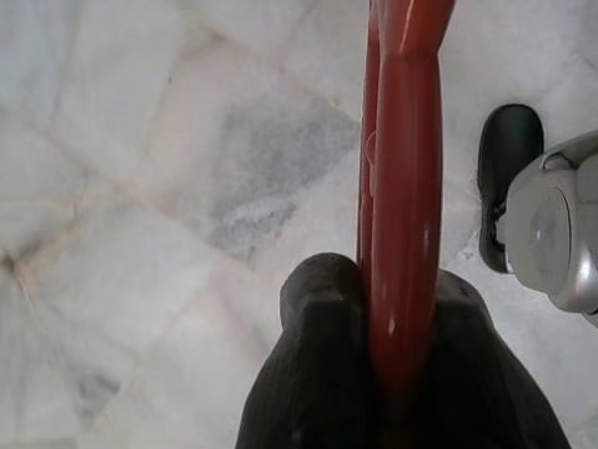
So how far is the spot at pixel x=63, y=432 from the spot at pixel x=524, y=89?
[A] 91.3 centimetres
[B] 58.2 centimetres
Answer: [A]
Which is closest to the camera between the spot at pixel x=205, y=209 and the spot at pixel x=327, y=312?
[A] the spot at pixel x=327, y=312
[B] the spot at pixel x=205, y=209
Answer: [A]
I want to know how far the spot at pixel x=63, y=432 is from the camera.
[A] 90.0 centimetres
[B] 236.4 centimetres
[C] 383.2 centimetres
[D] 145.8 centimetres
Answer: [A]
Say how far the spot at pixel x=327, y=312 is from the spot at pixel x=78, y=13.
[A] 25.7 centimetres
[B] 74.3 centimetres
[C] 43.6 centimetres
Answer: [B]
